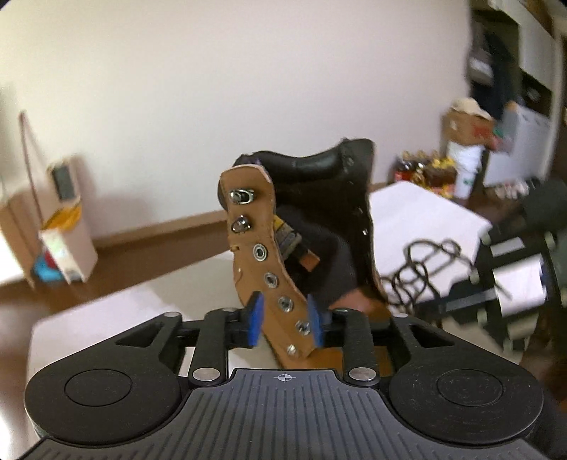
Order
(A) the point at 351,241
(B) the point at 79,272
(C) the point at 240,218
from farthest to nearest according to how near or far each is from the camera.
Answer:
(B) the point at 79,272 → (A) the point at 351,241 → (C) the point at 240,218

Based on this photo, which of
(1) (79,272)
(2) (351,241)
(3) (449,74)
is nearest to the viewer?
(2) (351,241)

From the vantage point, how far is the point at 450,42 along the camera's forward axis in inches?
52.04

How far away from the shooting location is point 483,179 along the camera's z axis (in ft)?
5.596

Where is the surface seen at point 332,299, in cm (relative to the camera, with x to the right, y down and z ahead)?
(3.8, 5.3, 20.1)

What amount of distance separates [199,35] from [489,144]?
2154 mm

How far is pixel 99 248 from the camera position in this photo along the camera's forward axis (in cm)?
148.5

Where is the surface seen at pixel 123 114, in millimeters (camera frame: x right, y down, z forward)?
(-868, -635, 1142)

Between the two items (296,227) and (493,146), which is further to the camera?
(493,146)

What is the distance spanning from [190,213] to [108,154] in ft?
2.105

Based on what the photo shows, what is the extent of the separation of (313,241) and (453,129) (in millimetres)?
2010

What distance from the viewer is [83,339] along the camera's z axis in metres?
0.252

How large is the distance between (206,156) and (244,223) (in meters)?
1.388

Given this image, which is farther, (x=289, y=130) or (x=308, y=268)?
(x=289, y=130)

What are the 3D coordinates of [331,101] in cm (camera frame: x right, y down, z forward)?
(28.2, -78.7, 144.6)

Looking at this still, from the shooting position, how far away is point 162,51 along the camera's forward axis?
102.5cm

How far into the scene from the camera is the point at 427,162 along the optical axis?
5.654 ft

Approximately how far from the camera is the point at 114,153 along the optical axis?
1.235 m

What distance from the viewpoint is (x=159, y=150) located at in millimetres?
1326

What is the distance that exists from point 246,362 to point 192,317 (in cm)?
9.2

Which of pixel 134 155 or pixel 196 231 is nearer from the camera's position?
pixel 134 155

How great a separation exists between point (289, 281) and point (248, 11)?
1474 millimetres

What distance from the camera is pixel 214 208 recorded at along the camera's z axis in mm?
1639
